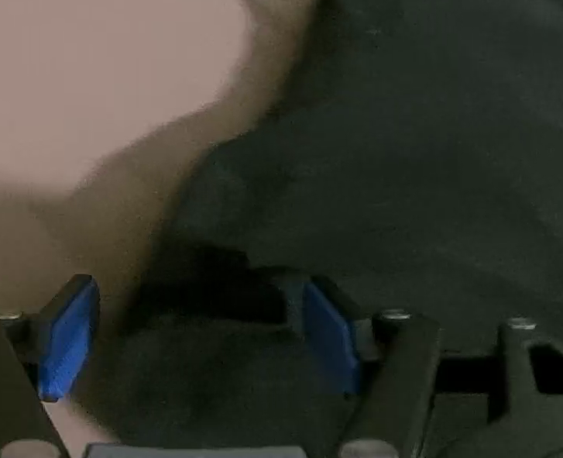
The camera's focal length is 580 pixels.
The photo places the spot at (433, 354) at a depth of 9.3 cm.
The photo places the spot at (115, 97) at a depth of 19.2 cm.
The photo places the spot at (126, 105) at a depth of 19.3 cm.
The photo places the spot at (219, 161) at a depth of 19.5 cm.
The photo places the spot at (274, 410) at a depth of 18.1 cm.
The photo places the spot at (145, 76) at a depth of 20.1 cm.
From the lens, the spot at (543, 93) is about 34.4 cm away.
